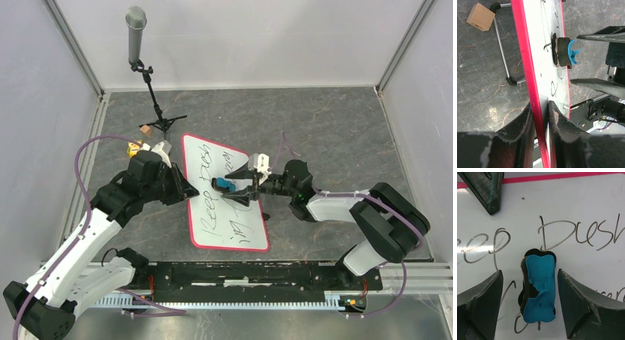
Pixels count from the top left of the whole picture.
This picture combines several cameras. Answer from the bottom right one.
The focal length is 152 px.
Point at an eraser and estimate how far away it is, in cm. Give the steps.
Pixel: (540, 287)
Edge pixels: (536, 321), (537, 249)
Size in the image = √((537 - 536)² + (321 - 249)²) = 72 px
True size ≈ 7.8 cm
Depth = focal length · true size / size in the image = 152 · 7.8 / 72 = 16.5 cm
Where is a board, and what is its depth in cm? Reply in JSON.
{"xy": [587, 203], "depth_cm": 19.8}
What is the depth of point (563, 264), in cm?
18.9
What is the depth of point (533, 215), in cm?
18.3
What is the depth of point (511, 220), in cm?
17.7
